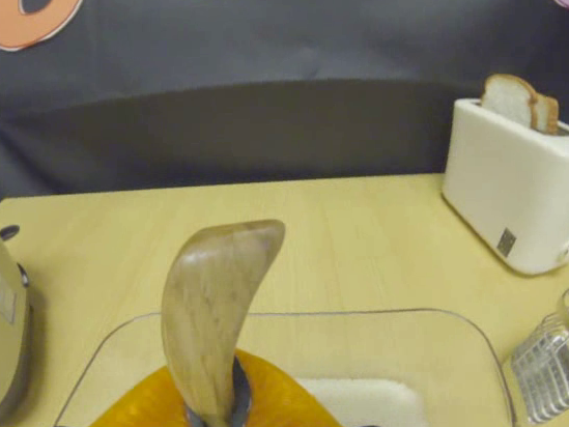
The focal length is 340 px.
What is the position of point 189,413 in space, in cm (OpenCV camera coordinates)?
(-2.6, 7.0, 8.5)

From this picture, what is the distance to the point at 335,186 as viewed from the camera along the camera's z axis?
0.518 m

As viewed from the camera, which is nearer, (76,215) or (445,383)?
(445,383)

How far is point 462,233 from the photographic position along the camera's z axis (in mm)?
402

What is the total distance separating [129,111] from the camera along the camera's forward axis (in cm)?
51.2

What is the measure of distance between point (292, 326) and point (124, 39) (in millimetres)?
530

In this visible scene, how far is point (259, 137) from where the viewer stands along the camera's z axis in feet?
1.722

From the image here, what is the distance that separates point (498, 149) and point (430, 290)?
19.4 centimetres

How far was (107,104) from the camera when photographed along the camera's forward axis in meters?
0.506

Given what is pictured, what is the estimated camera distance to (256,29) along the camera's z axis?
1.395 feet

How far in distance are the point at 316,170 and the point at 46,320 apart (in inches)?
18.04

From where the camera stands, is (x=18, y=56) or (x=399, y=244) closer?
(x=399, y=244)

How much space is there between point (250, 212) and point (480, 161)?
0.313 metres

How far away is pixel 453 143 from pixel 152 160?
490mm

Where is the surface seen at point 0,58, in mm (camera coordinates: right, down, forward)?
(-561, -391, 454)

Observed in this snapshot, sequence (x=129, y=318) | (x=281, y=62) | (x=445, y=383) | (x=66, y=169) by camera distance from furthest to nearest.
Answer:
(x=66, y=169) > (x=281, y=62) > (x=129, y=318) > (x=445, y=383)

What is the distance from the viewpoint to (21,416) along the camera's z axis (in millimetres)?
170

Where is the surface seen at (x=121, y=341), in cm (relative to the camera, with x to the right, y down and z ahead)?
(-14.2, 13.2, 26.1)

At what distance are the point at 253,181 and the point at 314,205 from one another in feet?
0.498

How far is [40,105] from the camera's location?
0.512 m

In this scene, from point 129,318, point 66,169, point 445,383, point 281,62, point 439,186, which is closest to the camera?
point 445,383

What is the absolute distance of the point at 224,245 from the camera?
93mm

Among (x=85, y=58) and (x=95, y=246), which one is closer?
(x=95, y=246)
